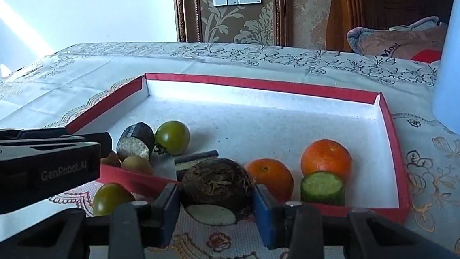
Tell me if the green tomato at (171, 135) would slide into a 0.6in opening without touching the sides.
nope

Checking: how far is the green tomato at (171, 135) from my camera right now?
11.1in

